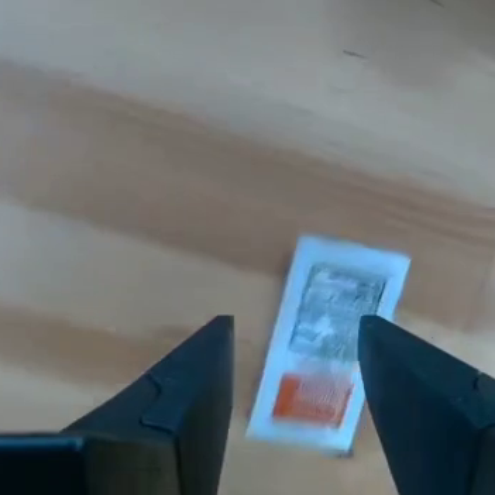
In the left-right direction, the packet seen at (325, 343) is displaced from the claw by 0.9 centimetres right.
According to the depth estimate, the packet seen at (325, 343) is 13.8 centimetres from the camera.
